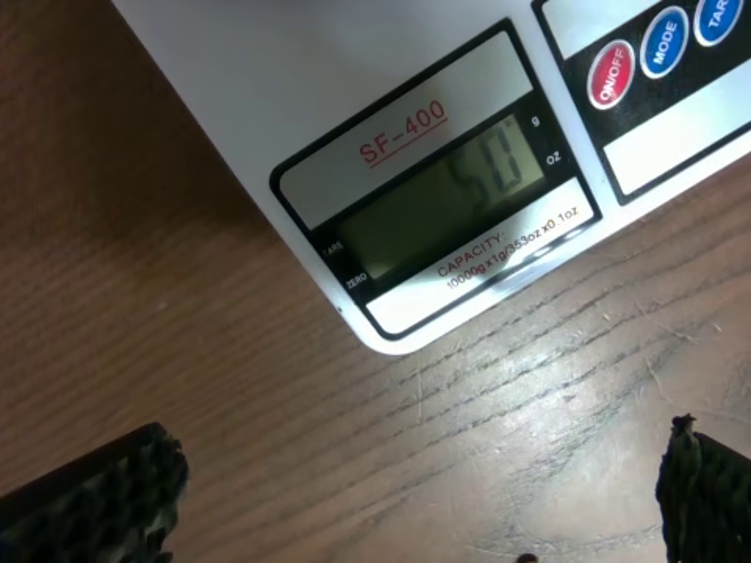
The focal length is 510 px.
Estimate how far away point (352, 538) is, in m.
0.179
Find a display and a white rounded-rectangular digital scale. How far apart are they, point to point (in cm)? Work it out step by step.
Display: at (427, 213), depth ≈ 13.1 cm
White rounded-rectangular digital scale: at (448, 135), depth ≈ 12.4 cm
Difference across the image ≈ 1.9 cm
Depth difference = 13.1 − 12.4 = 0.7 cm
Distance = √(difference across the image² + depth difference²) = √(1.9² + 0.7²) = 2.0 cm
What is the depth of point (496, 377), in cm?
16.5
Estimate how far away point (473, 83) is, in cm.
12.0
